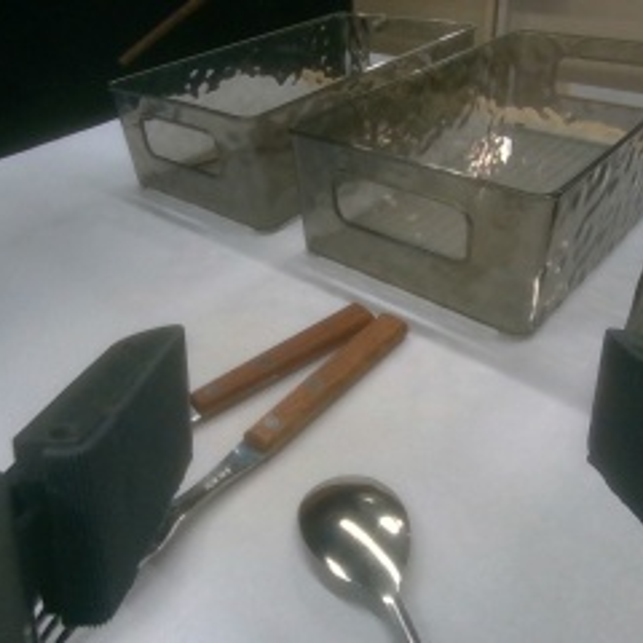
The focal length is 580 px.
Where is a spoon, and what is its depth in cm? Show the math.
Position in the image: (352, 513)
Endpoints: (317, 564), (406, 557)
Apparent size = √((406 − 317)² + (564 − 557)²) = 89 px
Physical size ≈ 3.0 cm
Depth = focal length × physical size ÷ apparent size = 580 × 3.0 ÷ 89 = 19.6 cm
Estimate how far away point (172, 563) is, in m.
0.202
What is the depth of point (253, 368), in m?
0.265
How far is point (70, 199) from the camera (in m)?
0.444
